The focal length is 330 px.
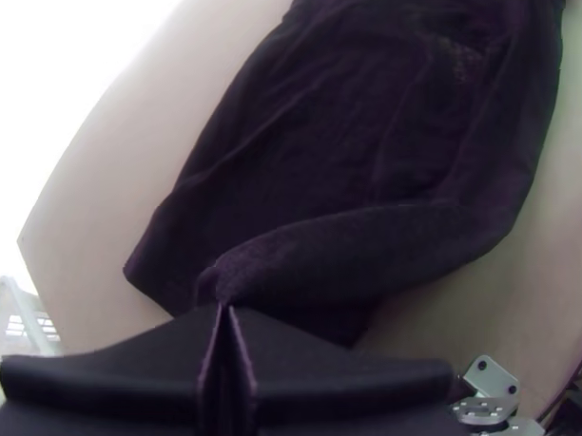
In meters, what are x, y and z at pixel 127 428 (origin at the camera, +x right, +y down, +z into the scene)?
(-0.021, 0.029, 0.034)

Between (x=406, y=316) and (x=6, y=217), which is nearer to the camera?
(x=406, y=316)

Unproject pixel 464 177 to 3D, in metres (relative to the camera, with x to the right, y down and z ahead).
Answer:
(0.150, -0.035, 0.252)

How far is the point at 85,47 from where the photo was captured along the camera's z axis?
515 millimetres

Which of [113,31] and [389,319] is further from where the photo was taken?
[113,31]

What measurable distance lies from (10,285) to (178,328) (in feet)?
1.748

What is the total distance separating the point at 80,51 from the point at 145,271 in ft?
1.723

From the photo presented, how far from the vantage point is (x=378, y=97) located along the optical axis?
1.000 feet

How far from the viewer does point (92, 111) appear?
48.9cm

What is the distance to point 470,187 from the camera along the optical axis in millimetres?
247

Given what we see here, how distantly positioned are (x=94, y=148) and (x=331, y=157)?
1.252ft

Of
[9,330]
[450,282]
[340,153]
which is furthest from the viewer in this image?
[9,330]

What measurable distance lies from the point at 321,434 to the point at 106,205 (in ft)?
1.445

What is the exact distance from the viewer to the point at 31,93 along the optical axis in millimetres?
475

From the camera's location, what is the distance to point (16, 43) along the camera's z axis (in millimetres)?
394

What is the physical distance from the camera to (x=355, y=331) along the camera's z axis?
24.9 cm

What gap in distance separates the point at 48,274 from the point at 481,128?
0.592 metres

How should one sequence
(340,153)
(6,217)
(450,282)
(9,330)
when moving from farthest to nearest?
(6,217) > (9,330) > (340,153) > (450,282)

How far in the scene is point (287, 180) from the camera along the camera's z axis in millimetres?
310

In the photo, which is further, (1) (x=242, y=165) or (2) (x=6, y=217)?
(2) (x=6, y=217)

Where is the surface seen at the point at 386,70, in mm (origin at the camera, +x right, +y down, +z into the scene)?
(106, -151, 310)

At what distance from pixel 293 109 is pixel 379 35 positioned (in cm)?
13.8

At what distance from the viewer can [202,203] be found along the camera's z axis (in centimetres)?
32.6
